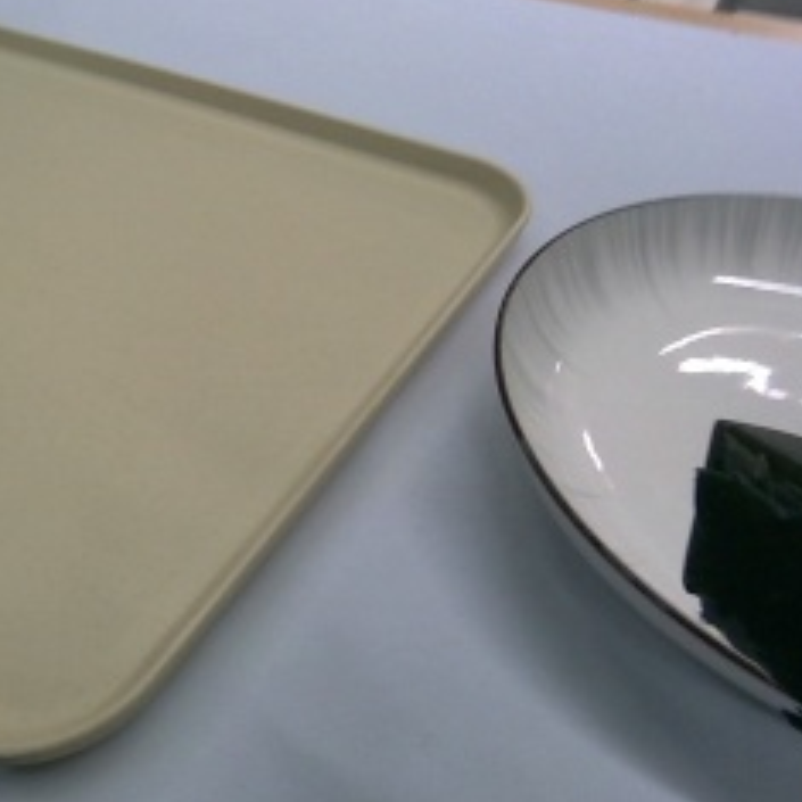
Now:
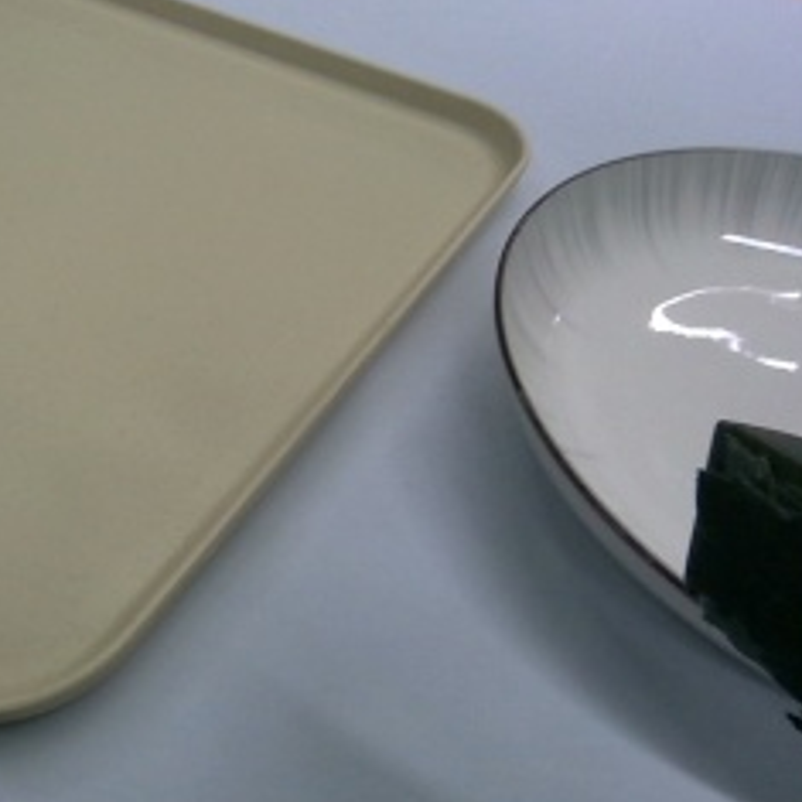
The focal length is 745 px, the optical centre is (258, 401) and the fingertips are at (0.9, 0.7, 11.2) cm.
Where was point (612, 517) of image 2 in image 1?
[613, 555]
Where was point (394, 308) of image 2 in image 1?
[401, 359]
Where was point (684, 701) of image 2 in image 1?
[691, 734]
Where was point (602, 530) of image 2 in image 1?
[605, 569]
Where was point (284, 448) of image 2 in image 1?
[299, 496]
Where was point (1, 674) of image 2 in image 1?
[32, 717]
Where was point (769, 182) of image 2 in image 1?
[766, 225]
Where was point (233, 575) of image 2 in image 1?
[252, 619]
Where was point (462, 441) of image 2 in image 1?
[469, 486]
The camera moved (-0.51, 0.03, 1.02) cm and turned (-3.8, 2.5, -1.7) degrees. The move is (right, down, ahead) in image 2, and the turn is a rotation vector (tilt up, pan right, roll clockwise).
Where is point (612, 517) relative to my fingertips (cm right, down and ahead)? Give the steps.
Same point in image 1: (613, 555)
Lens distortion: small
Without the rotation = (613, 555) rotated by (3.8, -2.5, 1.7) degrees = (566, 511)
Disparity in x = 566 - 612 = -46 px
Pixels from centre = 566 - 258 = 308 px
Depth = (focal length * move right - pixels from centre * move ahead) / disparity = (745 * (-0.51) - 308 * 1.02) / (-46) = (-379.95 - 314.16) / (-46) = -694.11 / (-46) = 15.1 cm
Right of the camera = (x - centre x) * depth / focal length = (612 - 258) * 15.1 / 745 = 7.2 cm
Down from the camera = (y - centre y) * depth / focal length = (517 - 401) * 15.1 / 745 = 2.4 cm
From the fingertips = (right, down, depth) - fingertips = (7.2, 2.4, 15.1) - (0.9, 0.7, 11.2) = (6.3, 1.7, 3.9) cm
Would the fingertips close on that exact spot? no
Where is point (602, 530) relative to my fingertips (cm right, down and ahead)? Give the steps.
Same point in image 1: (605, 569)
Lens distortion: small
Without the rotation = (605, 569) rotated by (3.8, -2.5, 1.7) degrees = (558, 525)
Disparity in x = 558 - 602 = -44 px
Pixels from centre = 558 - 258 = 300 px
Depth = (focal length * move right - pixels from centre * move ahead) / disparity = (745 * (-0.51) - 300 * 1.02) / (-44) = (-379.95 - 306) / (-44) = -685.95 / (-44) = 15.6 cm
Right of the camera = (x - centre x) * depth / focal length = (602 - 258) * 15.6 / 745 = 7.2 cm
Down from the camera = (y - centre y) * depth / focal length = (530 - 401) * 15.6 / 745 = 2.7 cm
From the fingertips = (right, down, depth) - fingertips = (7.2, 2.7, 15.6) - (0.9, 0.7, 11.2) = (6.3, 2.0, 4.4) cm
Would the fingertips close on that exact spot? no
